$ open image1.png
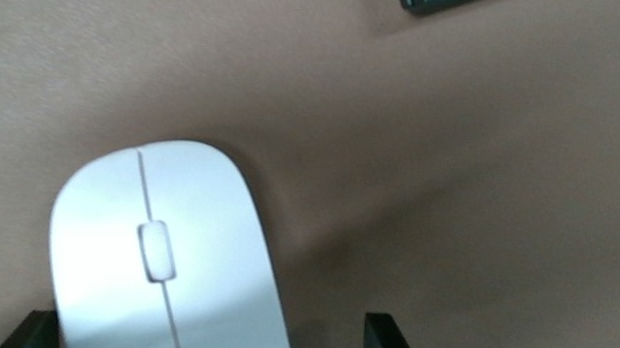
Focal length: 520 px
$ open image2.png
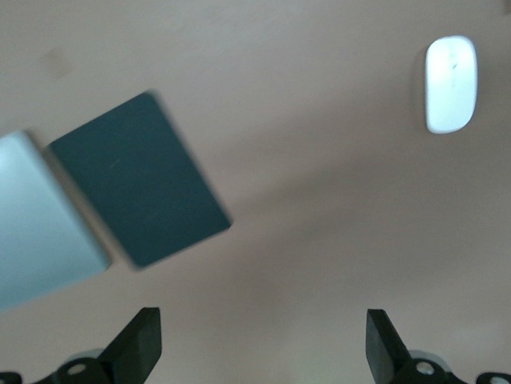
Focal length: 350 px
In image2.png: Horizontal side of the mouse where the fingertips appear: left
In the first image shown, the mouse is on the left.
